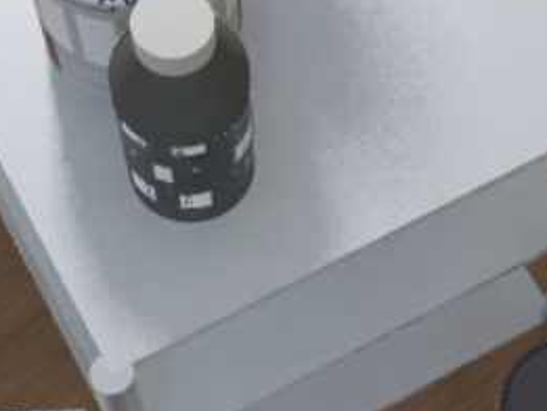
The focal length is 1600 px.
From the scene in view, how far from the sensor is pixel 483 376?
0.922m

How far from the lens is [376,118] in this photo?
69.0 centimetres

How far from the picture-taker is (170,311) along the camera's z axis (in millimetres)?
654

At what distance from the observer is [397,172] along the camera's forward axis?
0.679 m

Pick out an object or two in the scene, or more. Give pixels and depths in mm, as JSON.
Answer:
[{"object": "bottle", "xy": [183, 107], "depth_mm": 590}]

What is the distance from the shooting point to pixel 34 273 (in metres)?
0.944

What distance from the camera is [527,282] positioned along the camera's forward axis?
3.076 feet
